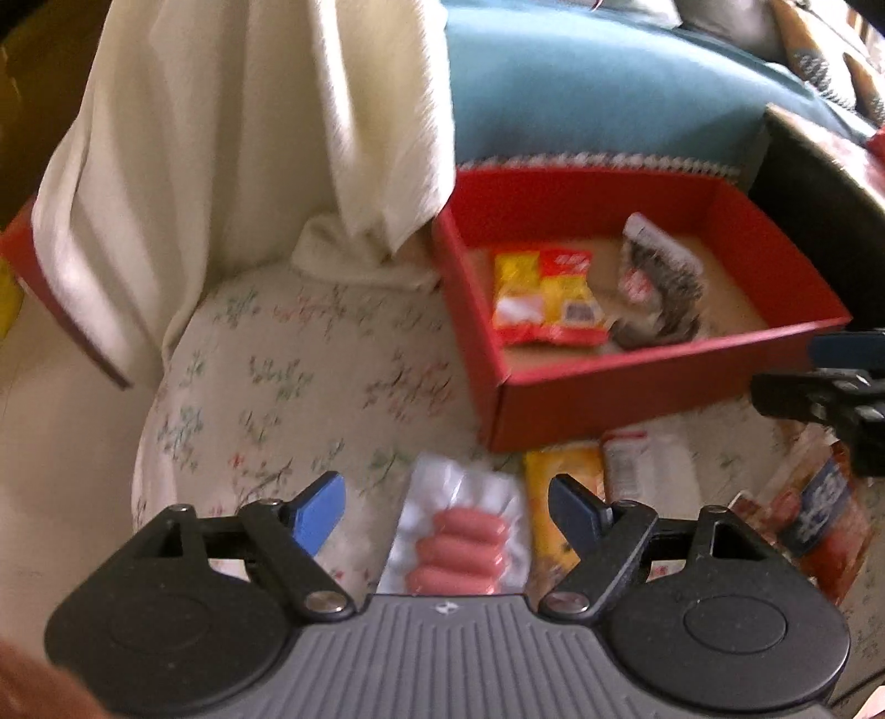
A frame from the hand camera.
Input: Before I do anything, I need to know how wide the packet at pixel 545,300 is. Tell me briefly.
Output: Somewhere near 65 millimetres.
Input: Guess how far the red box is from the lens. Tell me briefly.
Output: The camera is 175 millimetres from the red box.
Input: Estimate the real-world distance between the floral cloth at pixel 293,378 and the red box at pixel 563,397. Tell me briefly.
Output: It comes to 169 millimetres.
Input: How far apart, point to point, are the packet at pixel 545,300 and the white towel at pixel 192,168? Tell me briefly.
Output: I'd say 257 millimetres.
